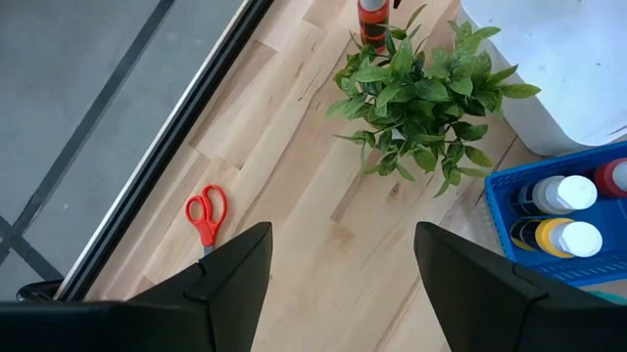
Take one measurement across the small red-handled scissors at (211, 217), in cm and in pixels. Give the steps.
Real size ~ 4.6 cm
Edge pixels: (195, 225), (227, 210)
Size in pixels = sqrt((227 - 195)**2 + (225 - 210)**2) = 35 px
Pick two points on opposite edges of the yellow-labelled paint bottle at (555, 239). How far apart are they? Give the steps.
Real size ~ 3.1 cm
Edge pixels: (555, 218), (555, 255)
Size in pixels = 255 - 218 = 37 px
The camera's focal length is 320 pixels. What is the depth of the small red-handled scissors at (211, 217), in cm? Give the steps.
Distance from the camera = focal length * real size / size in pixels = 320 * 4.6 / 35 = 42.1 cm
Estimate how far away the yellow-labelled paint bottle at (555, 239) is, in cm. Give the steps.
Distance from the camera = focal length * real size / size in pixels = 320 * 3.1 / 37 = 26.8 cm
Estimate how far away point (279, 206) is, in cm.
39.5
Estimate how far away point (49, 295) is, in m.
0.423
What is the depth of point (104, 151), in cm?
150.5
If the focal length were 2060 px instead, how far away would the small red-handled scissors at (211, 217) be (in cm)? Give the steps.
Distance from the camera = focal length * real size / size in pixels = 2060 * 4.6 / 35 = 270.7 cm
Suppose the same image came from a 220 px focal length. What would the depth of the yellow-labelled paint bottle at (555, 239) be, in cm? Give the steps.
Distance from the camera = focal length * real size / size in pixels = 220 * 3.1 / 37 = 18.4 cm
